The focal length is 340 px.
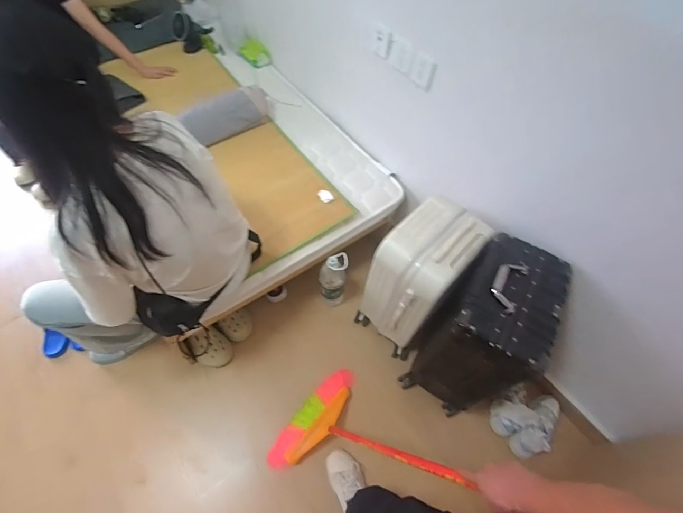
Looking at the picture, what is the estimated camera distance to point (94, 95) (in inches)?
25.47

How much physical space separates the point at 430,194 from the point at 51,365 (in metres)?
1.800

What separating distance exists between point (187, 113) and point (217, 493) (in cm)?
157.0

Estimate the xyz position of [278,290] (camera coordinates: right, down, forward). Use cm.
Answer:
(-29.7, 16.0, 160.0)

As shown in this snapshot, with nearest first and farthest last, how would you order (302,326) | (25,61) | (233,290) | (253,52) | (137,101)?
(25,61), (233,290), (302,326), (137,101), (253,52)

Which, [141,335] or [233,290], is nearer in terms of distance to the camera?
[233,290]

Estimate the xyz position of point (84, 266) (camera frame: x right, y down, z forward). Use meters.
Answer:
(-0.552, 0.021, 0.733)

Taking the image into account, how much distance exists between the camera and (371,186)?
155.4 centimetres

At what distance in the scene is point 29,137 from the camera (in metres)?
0.631

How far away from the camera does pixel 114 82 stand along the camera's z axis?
1.866 metres

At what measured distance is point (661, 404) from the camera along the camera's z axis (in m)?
1.032

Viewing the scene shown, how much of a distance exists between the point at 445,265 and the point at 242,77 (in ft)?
6.064

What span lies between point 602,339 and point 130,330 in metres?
1.705

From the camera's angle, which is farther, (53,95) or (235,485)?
(235,485)

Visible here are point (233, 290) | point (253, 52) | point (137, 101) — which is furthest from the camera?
point (253, 52)

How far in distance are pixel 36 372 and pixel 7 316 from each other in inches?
12.99

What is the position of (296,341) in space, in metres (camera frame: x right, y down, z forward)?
(-0.210, 0.401, 1.600)

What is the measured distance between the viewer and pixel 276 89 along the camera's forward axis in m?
2.018

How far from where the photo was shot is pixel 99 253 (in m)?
0.721

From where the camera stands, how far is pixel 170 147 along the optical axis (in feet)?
2.560

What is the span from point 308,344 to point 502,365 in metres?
0.897

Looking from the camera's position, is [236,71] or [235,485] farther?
[236,71]

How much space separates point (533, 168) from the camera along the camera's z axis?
1.002 m
